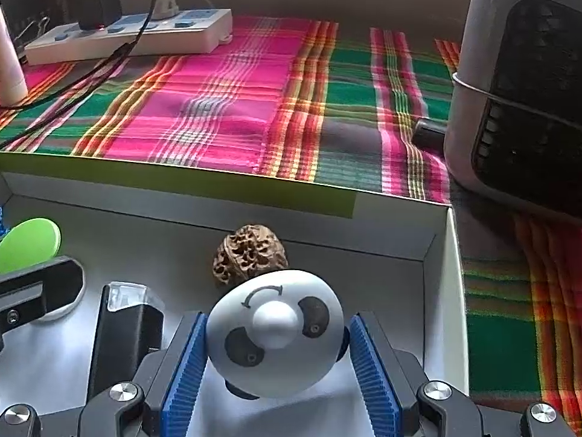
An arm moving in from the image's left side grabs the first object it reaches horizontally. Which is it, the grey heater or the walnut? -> the walnut
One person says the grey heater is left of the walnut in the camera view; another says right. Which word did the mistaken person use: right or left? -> left
